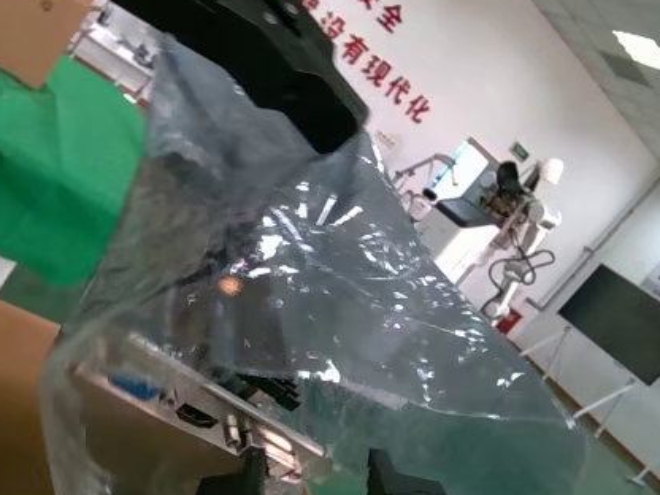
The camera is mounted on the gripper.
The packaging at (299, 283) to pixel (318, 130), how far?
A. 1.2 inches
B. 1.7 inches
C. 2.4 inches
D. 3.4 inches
B
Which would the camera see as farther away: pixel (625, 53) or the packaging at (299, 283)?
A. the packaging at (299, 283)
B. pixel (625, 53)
B
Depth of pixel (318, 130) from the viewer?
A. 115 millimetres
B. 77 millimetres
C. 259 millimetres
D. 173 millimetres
D
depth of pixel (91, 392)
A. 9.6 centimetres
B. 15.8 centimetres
B
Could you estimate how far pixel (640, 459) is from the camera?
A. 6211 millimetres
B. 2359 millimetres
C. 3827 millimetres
A
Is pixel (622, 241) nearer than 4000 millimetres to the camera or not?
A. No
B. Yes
A
